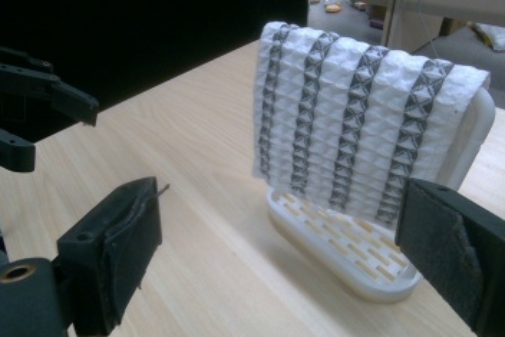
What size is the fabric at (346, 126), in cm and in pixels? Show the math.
Physical size ≈ 13.2 cm
Opposite edges: (255, 104), (444, 150)
Size in the image = √((444 − 255)² + (150 − 104)²) = 195 px
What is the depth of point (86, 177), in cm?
42.9
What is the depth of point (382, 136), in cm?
18.1
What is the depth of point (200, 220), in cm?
35.1
